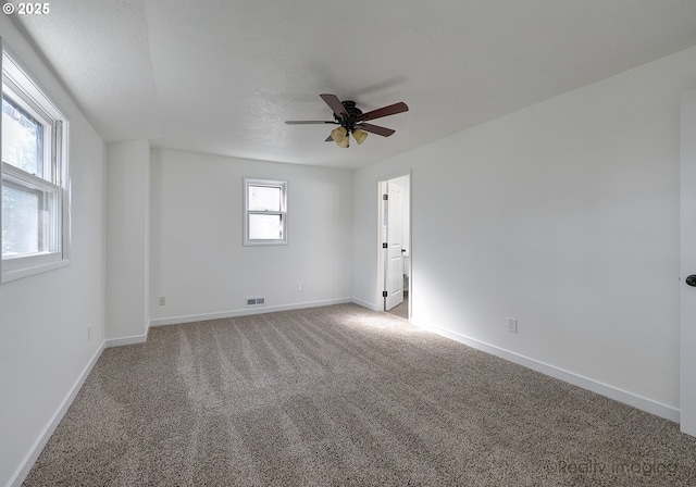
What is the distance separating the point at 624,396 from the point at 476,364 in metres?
1.10

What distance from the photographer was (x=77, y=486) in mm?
1625

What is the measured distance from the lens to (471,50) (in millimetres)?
2154

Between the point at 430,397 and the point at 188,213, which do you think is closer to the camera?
the point at 430,397

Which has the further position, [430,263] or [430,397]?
[430,263]

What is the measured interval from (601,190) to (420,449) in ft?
7.76

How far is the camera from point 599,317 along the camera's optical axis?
2.59 m

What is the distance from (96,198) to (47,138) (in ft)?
3.61

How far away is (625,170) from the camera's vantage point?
7.99ft

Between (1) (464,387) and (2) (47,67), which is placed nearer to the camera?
(2) (47,67)

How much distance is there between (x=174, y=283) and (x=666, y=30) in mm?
5440

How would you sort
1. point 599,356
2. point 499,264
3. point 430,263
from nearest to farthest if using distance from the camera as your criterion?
point 599,356, point 499,264, point 430,263

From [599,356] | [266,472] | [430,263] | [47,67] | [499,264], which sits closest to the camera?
[266,472]

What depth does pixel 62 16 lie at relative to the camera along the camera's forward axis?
166 cm

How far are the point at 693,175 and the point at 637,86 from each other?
0.78 metres

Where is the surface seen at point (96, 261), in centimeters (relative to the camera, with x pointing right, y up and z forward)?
(-254, -18, 328)

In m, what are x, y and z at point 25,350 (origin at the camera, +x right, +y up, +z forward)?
(-1.75, -0.58, 1.76)

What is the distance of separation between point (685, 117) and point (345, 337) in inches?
139

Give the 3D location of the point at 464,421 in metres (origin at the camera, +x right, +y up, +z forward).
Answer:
(0.79, -1.20, 2.20)

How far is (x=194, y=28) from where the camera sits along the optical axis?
1.92 meters

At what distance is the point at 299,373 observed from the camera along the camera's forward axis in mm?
2965

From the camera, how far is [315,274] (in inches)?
223

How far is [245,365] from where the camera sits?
3.15 meters
